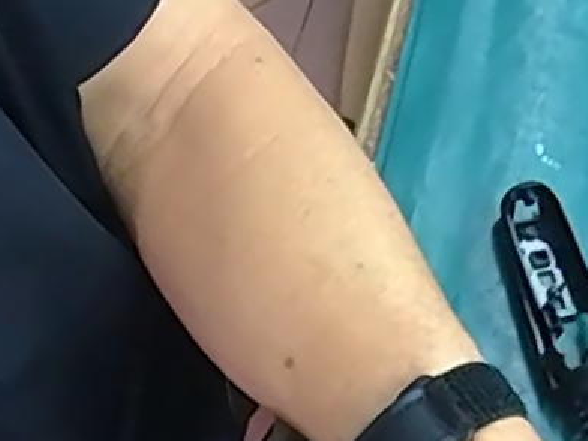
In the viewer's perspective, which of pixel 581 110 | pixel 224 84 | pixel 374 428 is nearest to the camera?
pixel 374 428

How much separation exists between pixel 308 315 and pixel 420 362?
0.041 m

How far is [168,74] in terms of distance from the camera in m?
0.329

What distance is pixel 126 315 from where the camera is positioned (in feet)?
1.194

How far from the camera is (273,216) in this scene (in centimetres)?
31.4

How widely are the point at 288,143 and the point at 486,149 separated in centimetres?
12.6

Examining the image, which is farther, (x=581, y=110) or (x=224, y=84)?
(x=581, y=110)

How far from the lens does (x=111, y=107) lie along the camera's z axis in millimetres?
333

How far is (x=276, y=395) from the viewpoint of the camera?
321mm

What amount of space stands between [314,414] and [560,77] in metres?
0.214

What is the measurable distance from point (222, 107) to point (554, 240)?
0.488 feet

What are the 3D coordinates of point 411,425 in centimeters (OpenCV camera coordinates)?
(3.6, 6.3, 27.7)

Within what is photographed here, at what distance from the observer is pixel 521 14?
17.56 inches

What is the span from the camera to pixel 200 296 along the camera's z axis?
0.338 meters

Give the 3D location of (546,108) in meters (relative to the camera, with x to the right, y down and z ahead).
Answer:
(0.117, -0.051, 0.420)

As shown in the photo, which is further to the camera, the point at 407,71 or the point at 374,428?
the point at 407,71

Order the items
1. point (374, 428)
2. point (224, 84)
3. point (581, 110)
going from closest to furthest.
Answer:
point (374, 428)
point (224, 84)
point (581, 110)

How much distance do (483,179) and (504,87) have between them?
1.90 inches

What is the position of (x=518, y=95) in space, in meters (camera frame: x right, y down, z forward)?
(0.104, -0.058, 0.424)

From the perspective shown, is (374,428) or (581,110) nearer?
(374,428)

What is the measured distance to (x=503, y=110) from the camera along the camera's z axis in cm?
42.0

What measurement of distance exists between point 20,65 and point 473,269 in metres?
0.204

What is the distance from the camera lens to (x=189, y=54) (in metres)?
0.328
